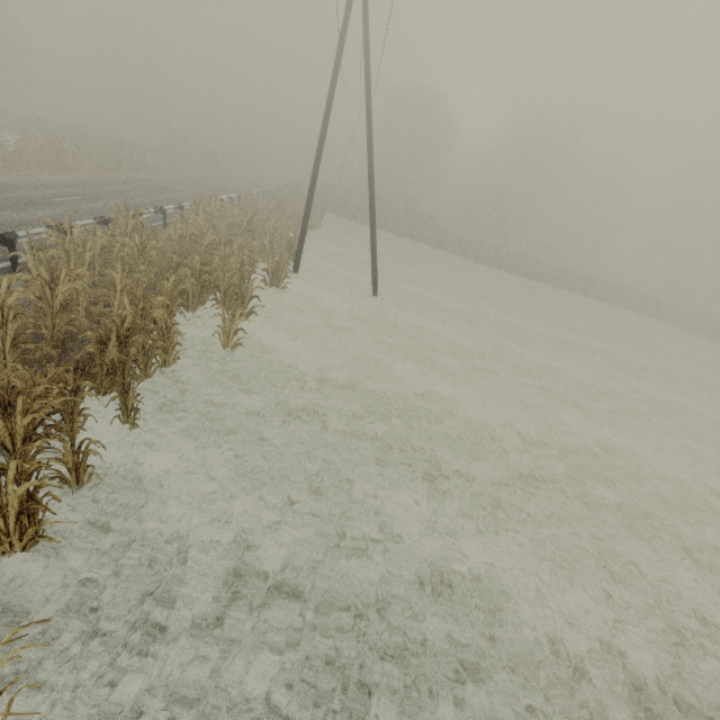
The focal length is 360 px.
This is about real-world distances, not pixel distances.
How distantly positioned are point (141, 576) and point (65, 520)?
1.33 metres

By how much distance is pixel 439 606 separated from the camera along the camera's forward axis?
16.6ft

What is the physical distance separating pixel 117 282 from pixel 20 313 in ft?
8.99

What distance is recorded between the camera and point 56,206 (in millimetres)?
14133

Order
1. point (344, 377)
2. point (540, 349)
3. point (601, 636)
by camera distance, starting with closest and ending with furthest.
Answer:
point (601, 636) < point (344, 377) < point (540, 349)

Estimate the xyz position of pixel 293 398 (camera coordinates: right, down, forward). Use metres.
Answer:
(-1.57, 0.91, 8.44)

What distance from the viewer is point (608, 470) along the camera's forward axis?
939cm

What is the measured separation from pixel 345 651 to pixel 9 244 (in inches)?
444

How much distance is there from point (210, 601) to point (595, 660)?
5.26 metres

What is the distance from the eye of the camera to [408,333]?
14461 mm

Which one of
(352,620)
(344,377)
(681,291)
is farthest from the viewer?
(681,291)

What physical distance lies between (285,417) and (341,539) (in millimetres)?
2979

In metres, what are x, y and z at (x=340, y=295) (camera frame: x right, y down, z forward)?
(-0.91, -2.98, 16.61)

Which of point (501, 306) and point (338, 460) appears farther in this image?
point (501, 306)

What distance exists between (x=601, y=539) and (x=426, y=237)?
34658mm

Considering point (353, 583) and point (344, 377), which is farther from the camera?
point (344, 377)

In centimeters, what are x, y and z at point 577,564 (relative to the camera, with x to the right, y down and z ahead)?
(388, 364, 642)

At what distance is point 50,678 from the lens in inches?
134

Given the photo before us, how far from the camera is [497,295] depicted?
26250 mm

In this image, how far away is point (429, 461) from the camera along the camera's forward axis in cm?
779

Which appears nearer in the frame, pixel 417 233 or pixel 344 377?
pixel 344 377
